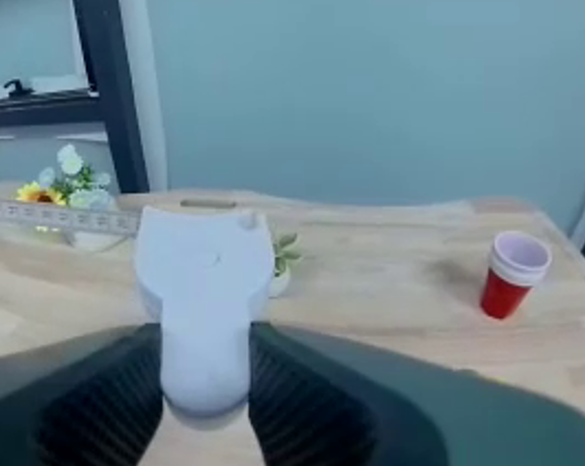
Q: Pixel 297,308 is further than the white tape measure near 205,260 by how much? [m]
A: 0.338
Q: What is the distance between the camera and pixel 155,249? [m]
A: 0.121
Q: How far apart are pixel 251,308 and the white tape measure near 205,260 in real space, point to point? [m]
A: 0.025
Q: Work out how far pixel 117,341 is from the camera's viewpoint. [m]
A: 0.095
Q: How far back from the lens is pixel 491,62? [m]
A: 0.814
Q: In this picture, how far from the camera is pixel 185,306? [m]
A: 0.112
Q: Given pixel 251,139 and pixel 251,308, return the one closer to the camera.
A: pixel 251,308
Q: Work out how far pixel 155,249 is from pixel 297,308. [m]
A: 0.358
